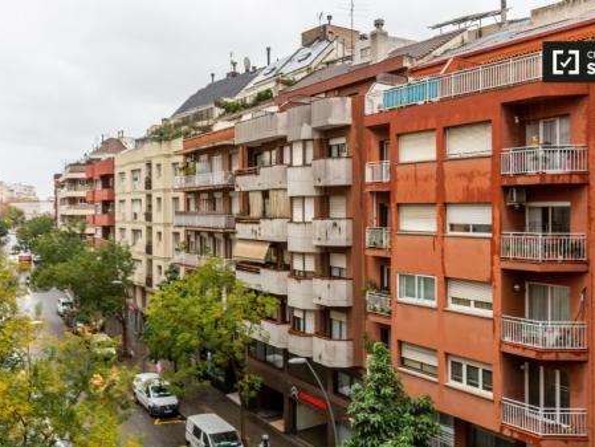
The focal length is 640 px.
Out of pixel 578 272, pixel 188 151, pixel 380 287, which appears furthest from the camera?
pixel 188 151

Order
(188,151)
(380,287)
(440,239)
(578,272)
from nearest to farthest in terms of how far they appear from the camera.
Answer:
(578,272) < (440,239) < (380,287) < (188,151)

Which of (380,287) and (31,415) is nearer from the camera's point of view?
(31,415)

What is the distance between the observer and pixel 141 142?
6199cm

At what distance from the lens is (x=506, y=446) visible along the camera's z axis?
20150mm

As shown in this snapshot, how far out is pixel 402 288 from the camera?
2318 cm

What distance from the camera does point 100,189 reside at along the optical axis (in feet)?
216

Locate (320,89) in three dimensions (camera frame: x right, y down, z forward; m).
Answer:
(1.10, -6.54, 31.36)

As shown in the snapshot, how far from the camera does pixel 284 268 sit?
105 ft

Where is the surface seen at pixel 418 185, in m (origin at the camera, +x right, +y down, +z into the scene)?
(4.19, -1.34, 22.25)

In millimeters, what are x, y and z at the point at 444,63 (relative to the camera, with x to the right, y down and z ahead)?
(5554, -6054, 24166)

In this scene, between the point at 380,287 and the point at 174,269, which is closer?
the point at 380,287

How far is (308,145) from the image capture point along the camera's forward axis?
29058 mm

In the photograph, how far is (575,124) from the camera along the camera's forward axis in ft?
58.7

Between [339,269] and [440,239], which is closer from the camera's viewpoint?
[440,239]

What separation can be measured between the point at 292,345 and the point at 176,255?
18.2 metres

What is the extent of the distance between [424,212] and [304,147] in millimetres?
8669

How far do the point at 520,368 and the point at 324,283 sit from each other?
10.0 metres

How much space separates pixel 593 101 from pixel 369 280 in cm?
1118

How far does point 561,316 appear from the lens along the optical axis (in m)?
18.4

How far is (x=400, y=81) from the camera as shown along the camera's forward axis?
26265 millimetres

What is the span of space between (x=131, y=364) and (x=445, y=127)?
32428 mm

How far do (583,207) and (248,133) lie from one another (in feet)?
64.3
